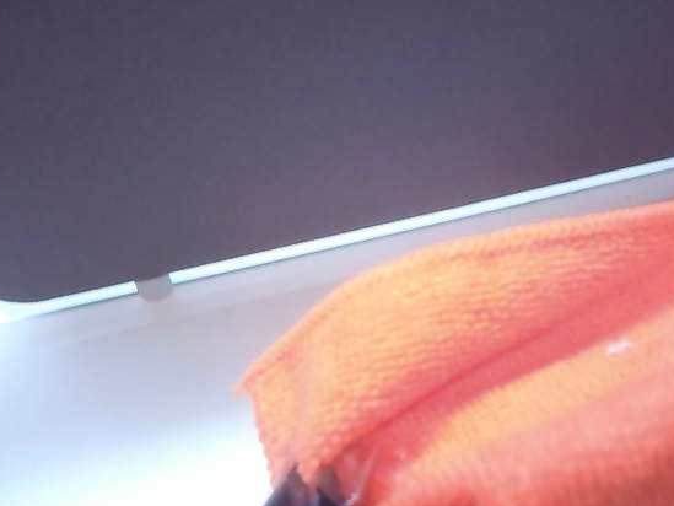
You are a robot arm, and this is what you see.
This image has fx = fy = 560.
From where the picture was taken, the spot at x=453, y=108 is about 363 mm away.
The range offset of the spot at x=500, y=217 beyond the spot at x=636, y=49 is 75 mm.
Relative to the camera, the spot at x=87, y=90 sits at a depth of 297 mm.
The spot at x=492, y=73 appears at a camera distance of 353 mm.
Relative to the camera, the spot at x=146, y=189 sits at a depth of 345 mm.
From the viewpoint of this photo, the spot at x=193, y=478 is 307 mm away.
